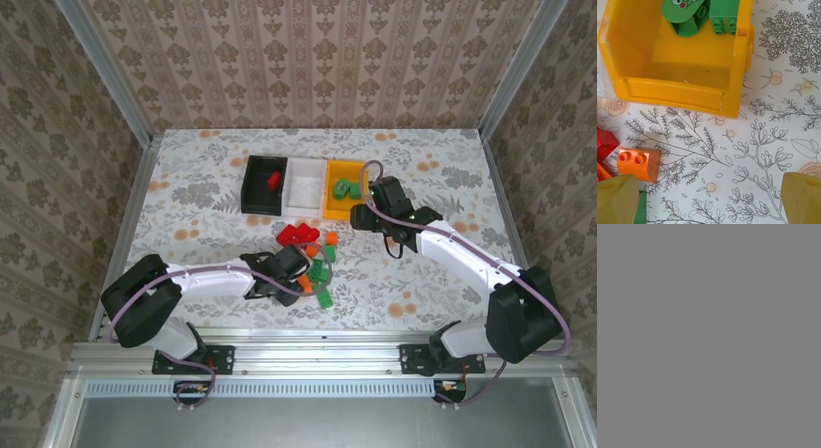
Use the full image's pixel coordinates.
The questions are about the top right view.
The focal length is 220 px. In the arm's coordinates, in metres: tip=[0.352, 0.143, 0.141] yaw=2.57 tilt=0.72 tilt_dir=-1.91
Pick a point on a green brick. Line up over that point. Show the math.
Green brick: at (725, 6)
Spot straight below the gripper: (735, 168)
Gap right in the image ≈ 0.002 m
Gap up in the image ≈ 0.151 m
Image right, in the arm's axes = (cos(yaw), sin(yaw)) = (cos(2.57), sin(2.57)) = (-0.841, 0.541)
Image up, in the arm's axes = (-sin(yaw), cos(yaw)) = (-0.541, -0.841)
Move = gap right × image right + gap up × image up = 0.002 × (-0.841, 0.541) + 0.151 × (-0.541, -0.841) = (-0.083, -0.126) m
Target = tip + move = (0.352, 0.143) + (-0.083, -0.126) = (0.269, 0.017) m
Length of the move = √((-0.083)² + (-0.126)²) = 0.151 m
Lined up to begin with (within 0.02 m)? 0.151 ≥ 0.02, so no
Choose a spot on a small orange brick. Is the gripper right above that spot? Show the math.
Small orange brick: at (638, 163)
Spot straight below the gripper: (735, 168)
Gap right in the image ≈ -0.084 m
Gap up in the image ≈ 0.007 m
Image right, in the arm's axes = (cos(yaw), sin(yaw)) = (cos(2.57), sin(2.57)) = (-0.841, 0.541)
Image up, in the arm's axes = (-sin(yaw), cos(yaw)) = (-0.541, -0.841)
Move = gap right × image right + gap up × image up = -0.084 × (-0.841, 0.541) + 0.007 × (-0.541, -0.841) = (0.067, -0.051) m
Target = tip + move = (0.352, 0.143) + (0.067, -0.051) = (0.419, 0.092) m
Length of the move = √(0.067² + (-0.051)²) = 0.084 m
Lined up (within 0.02 m)? 0.084 ≥ 0.02, so no
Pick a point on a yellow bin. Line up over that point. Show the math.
Yellow bin: at (672, 84)
Spot straight below the gripper: (735, 168)
Gap right in the image ≈ -0.047 m
Gap up in the image ≈ 0.073 m
Image right, in the arm's axes = (cos(yaw), sin(yaw)) = (cos(2.57), sin(2.57)) = (-0.841, 0.541)
Image up, in the arm's axes = (-sin(yaw), cos(yaw)) = (-0.541, -0.841)
Move = gap right × image right + gap up × image up = -0.047 × (-0.841, 0.541) + 0.073 × (-0.541, -0.841) = (0.000, -0.087) m
Target = tip + move = (0.352, 0.143) + (0.000, -0.087) = (0.352, 0.056) m
Length of the move = √(0.000² + (-0.087)²) = 0.087 m
Lined up to begin with (within 0.02 m)? 0.087 ≥ 0.02, so no
